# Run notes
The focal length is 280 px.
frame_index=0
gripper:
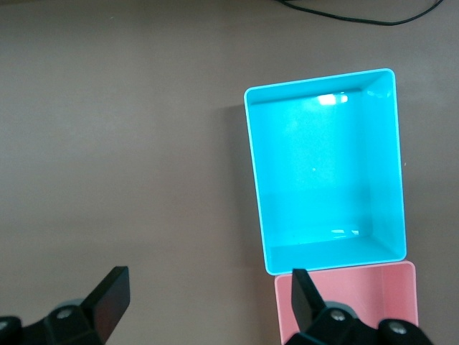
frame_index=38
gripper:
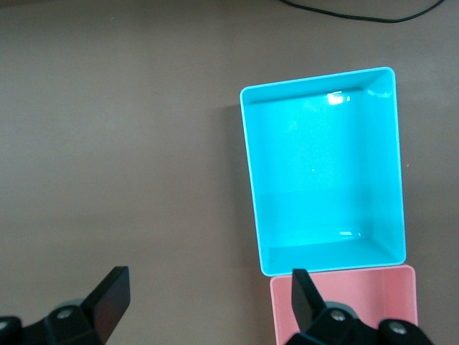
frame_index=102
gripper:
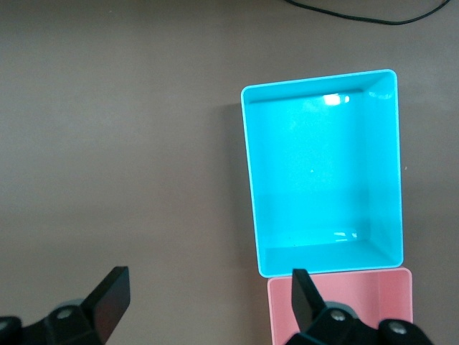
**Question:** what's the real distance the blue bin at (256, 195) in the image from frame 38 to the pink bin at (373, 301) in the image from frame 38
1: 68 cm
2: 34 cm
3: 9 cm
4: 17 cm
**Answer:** 2

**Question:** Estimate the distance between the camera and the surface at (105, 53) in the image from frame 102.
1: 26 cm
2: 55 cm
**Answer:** 2

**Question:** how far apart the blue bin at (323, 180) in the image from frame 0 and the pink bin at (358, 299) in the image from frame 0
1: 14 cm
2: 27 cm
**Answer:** 2

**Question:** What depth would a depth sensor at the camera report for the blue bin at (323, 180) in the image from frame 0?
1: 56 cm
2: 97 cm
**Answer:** 1

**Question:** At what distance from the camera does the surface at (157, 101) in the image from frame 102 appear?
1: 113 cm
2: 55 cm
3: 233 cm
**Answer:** 2

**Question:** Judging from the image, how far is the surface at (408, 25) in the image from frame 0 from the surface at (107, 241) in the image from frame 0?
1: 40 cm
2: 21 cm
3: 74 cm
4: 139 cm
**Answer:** 3

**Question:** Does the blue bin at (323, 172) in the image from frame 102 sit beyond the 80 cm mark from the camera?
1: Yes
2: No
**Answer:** 2

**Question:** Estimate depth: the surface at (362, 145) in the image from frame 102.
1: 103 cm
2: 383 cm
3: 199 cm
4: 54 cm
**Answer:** 4

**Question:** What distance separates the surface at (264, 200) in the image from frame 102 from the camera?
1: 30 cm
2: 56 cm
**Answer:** 2

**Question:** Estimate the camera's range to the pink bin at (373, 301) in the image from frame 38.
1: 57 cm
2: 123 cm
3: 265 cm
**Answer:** 1

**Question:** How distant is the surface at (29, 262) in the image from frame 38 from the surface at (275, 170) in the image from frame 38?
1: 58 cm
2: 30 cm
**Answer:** 1

